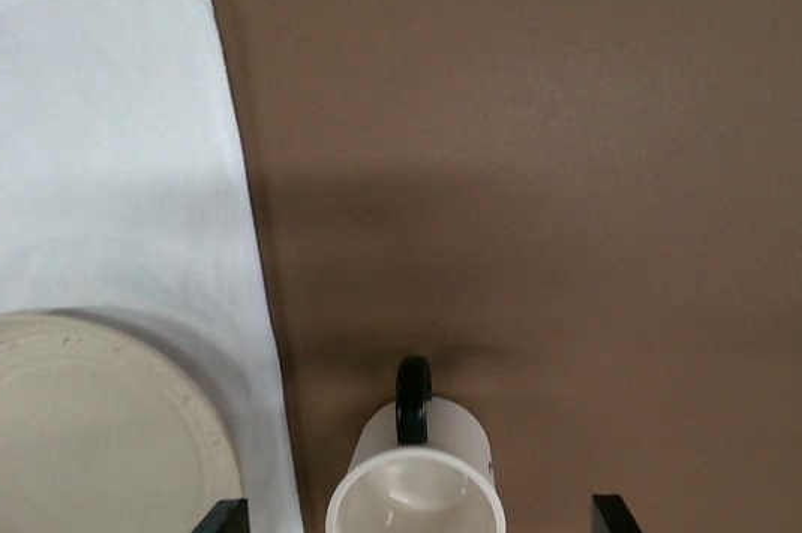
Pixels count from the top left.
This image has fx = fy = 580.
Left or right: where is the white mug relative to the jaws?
Left.

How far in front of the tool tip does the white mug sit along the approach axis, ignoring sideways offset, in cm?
21.2 cm.

